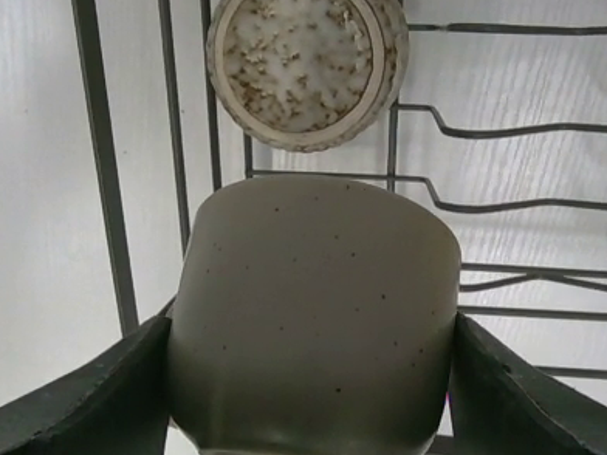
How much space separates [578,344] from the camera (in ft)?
0.987

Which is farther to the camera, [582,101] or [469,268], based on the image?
[469,268]

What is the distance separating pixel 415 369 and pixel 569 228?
19.6 cm

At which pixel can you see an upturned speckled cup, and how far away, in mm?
(308, 50), 206 mm

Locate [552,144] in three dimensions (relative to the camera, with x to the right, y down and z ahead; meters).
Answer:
(0.110, -0.037, 0.264)

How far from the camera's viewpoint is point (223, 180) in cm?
29.4

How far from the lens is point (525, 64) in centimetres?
25.3

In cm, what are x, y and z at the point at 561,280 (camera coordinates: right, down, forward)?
(12.6, 2.6, 28.9)

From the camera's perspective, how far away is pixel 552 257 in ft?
0.935

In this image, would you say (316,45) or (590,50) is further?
(590,50)

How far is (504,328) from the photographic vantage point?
303 mm

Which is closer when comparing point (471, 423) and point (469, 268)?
point (471, 423)

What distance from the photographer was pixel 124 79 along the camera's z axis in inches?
11.10

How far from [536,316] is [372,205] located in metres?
0.209

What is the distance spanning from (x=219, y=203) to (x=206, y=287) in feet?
0.064

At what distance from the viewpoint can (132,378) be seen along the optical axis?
0.349 feet

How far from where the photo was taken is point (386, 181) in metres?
0.281

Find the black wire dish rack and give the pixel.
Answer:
(96,101)

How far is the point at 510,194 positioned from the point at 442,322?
0.171 m

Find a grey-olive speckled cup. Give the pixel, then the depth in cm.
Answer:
(315, 294), 11.2 cm
